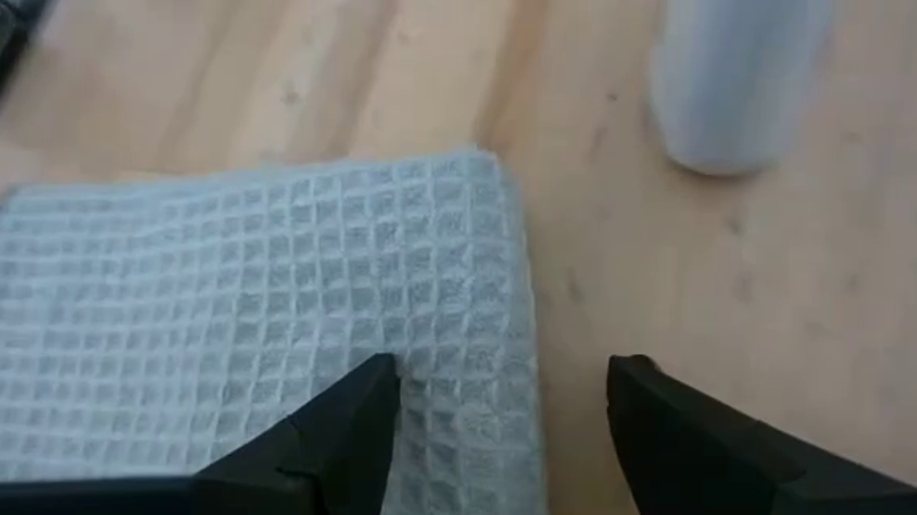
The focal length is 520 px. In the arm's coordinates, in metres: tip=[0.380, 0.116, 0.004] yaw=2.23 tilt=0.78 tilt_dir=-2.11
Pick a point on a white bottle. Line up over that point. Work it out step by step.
White bottle: at (735, 54)
Going straight down, the gripper lands at: (502, 376)
Offset right in the picture ≈ 0.050 m
Offset up in the picture ≈ 0.052 m
Picture right, in the arm's axes = (cos(yaw), sin(yaw)) = (cos(2.23), sin(2.23)) = (-0.612, 0.790)
Picture up, in the arm's axes = (-sin(yaw), cos(yaw)) = (-0.790, -0.612)
Move = offset right × picture right + offset up × picture up = 0.050 × (-0.612, 0.790) + 0.052 × (-0.790, -0.612) = (-0.072, 0.008) m
Target = tip + move = (0.380, 0.116) + (-0.072, 0.008) = (0.308, 0.124) m
Distance to move = √((-0.072)² + 0.008²) = 0.072 m
Lined up already (within 0.02 m)? 0.072 ≥ 0.02, so no
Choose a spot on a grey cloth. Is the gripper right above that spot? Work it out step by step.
Grey cloth: at (174, 301)
Going straight down, the gripper lands at: (502, 376)
Offset right in the picture ≈ -0.087 m
Offset up in the picture ≈ 0.023 m
Picture right, in the arm's axes = (cos(yaw), sin(yaw)) = (cos(2.23), sin(2.23)) = (-0.612, 0.790)
Picture up, in the arm's axes = (-sin(yaw), cos(yaw)) = (-0.790, -0.612)
Move = offset right × picture right + offset up × picture up = -0.087 × (-0.612, 0.790) + 0.023 × (-0.790, -0.612) = (0.035, -0.083) m
Target = tip + move = (0.380, 0.116) + (0.035, -0.083) = (0.415, 0.033) m
Distance to move = √(0.035² + (-0.083)²) = 0.090 m
Lined up (within 0.02 m)? 0.090 ≥ 0.02, so no
